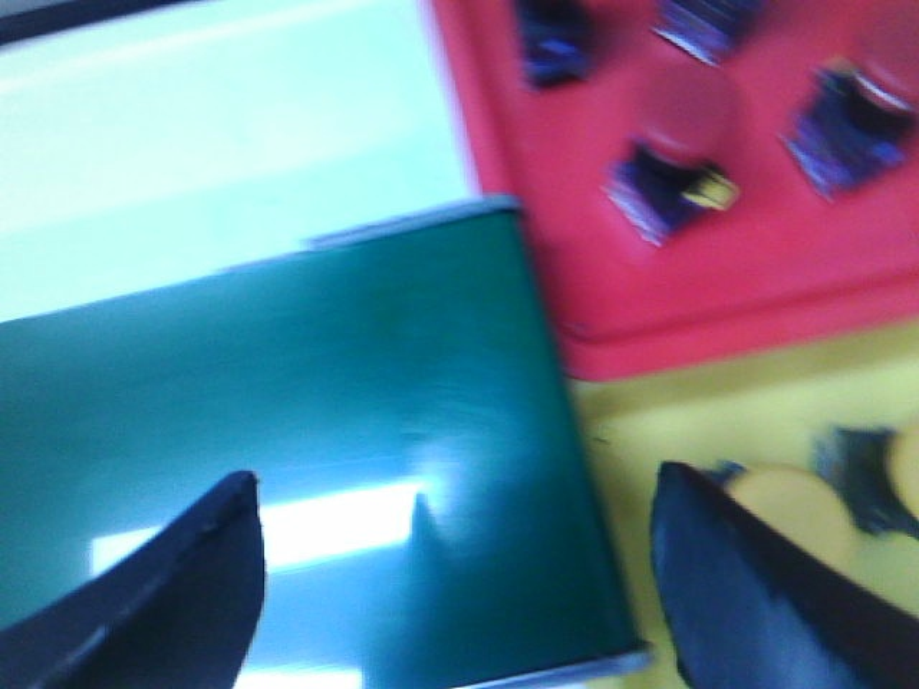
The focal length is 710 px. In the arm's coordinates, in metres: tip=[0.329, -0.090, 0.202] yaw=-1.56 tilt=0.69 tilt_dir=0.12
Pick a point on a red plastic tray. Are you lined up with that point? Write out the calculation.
Red plastic tray: pixel (793, 266)
Where the gripper would land if lowered straight down: (506, 543)
Error right in the image ≈ 0.126 m
Error up in the image ≈ 0.115 m
Image right, in the arm's axes = (cos(yaw), sin(yaw)) = (cos(-1.56), sin(-1.56)) = (0.011, -1.000)
Image up, in the arm's axes = (-sin(yaw), cos(yaw)) = (1.000, 0.011)
Move = error right × image right + error up × image up = 0.126 × (0.011, -1.000) + 0.115 × (1.000, 0.011) = (0.116, -0.125) m
New position = tip + move = (0.329, -0.090) + (0.116, -0.125) = (0.445, -0.215) m
Length of the move = √(0.116² + (-0.125)²) = 0.171 m
Lined up (within 0.02 m)? 0.171 ≥ 0.02, so no
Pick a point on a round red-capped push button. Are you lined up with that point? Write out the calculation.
Round red-capped push button: pixel (691, 104)
Where the gripper would land if lowered straight down: (506, 543)
Error right in the image ≈ 0.072 m
Error up in the image ≈ 0.144 m
Image right, in the arm's axes = (cos(yaw), sin(yaw)) = (cos(-1.56), sin(-1.56)) = (0.011, -1.000)
Image up, in the arm's axes = (-sin(yaw), cos(yaw)) = (1.000, 0.011)
Move = error right × image right + error up × image up = 0.072 × (0.011, -1.000) + 0.144 × (1.000, 0.011) = (0.145, -0.070) m
New position = tip + move = (0.329, -0.090) + (0.145, -0.070) = (0.474, -0.160) m
Length of the move = √(0.145² + (-0.070)²) = 0.161 m
Lined up (within 0.02 m)? 0.161 ≥ 0.02, so no
